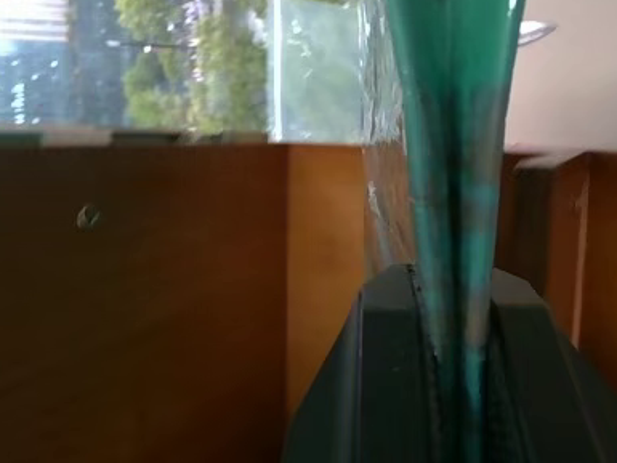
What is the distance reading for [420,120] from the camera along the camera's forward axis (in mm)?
65

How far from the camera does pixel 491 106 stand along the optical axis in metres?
0.06

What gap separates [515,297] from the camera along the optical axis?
0.07m

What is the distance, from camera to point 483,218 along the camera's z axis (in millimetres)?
65

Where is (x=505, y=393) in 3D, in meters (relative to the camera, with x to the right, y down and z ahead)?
(0.020, 0.017, 0.063)

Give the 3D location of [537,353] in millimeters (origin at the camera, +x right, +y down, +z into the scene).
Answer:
(25, 13, 66)

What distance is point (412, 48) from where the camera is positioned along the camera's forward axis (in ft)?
0.21

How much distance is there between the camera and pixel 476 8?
63 mm

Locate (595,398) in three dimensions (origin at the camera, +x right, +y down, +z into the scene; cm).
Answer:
(3.0, 1.7, 6.3)

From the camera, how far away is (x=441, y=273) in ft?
0.22

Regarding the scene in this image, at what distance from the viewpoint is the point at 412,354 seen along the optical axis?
6.8cm

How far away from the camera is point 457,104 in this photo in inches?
2.53

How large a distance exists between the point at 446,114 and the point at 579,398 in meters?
0.03
